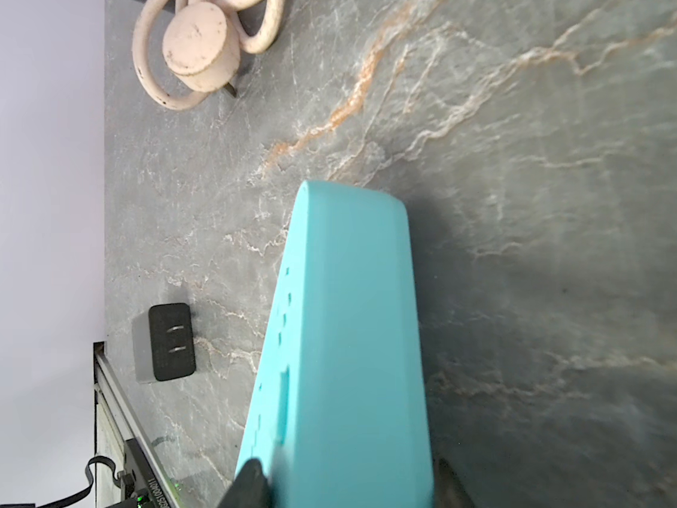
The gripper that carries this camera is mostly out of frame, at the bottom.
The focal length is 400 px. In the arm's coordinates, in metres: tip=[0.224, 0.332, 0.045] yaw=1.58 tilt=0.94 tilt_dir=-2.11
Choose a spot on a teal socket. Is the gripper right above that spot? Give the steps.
Teal socket: at (348, 372)
Going straight down, the gripper lands at: (445, 434)
Offset right in the image ≈ 0.006 m (measured in the arm's xy plane; from this camera angle, the point appears left of the landing spot)
Offset up in the image ≈ 0.028 m
Image right, in the arm's axes = (cos(yaw), sin(yaw)) = (cos(1.58), sin(1.58)) = (-0.009, 1.000)
Image up, in the arm's axes = (-sin(yaw), cos(yaw)) = (-1.000, -0.009)
Move = offset right × image right + offset up × image up = 0.006 × (-0.009, 1.000) + 0.028 × (-1.000, -0.009) = (-0.028, 0.006) m
Target = tip + move = (0.224, 0.332) + (-0.028, 0.006) = (0.196, 0.338) m
Distance to move = √((-0.028)² + 0.006²) = 0.029 m
Lined up (within 0.02 m)? 0.029 ≥ 0.02, so no
